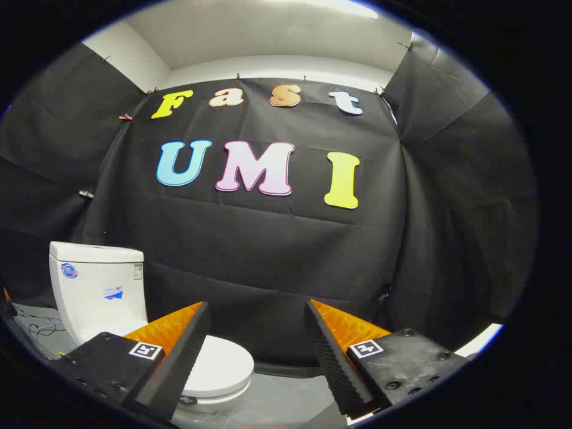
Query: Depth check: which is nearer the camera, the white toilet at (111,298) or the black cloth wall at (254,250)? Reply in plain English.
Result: the white toilet
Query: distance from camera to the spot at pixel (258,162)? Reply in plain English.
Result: Roughly 91 cm from the viewpoint.
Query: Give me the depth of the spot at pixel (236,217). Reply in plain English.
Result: Maybe 84 cm.
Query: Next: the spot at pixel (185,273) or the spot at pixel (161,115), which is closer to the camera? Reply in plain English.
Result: Pretty sure it's the spot at pixel (185,273).
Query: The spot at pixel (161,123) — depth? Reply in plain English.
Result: 103 cm or so.
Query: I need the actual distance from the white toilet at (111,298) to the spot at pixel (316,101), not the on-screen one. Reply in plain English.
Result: I get 147 cm.
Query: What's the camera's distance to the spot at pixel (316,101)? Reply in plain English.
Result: It's roughly 102 cm from the lens.
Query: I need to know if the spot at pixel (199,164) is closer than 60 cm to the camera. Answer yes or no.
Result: no
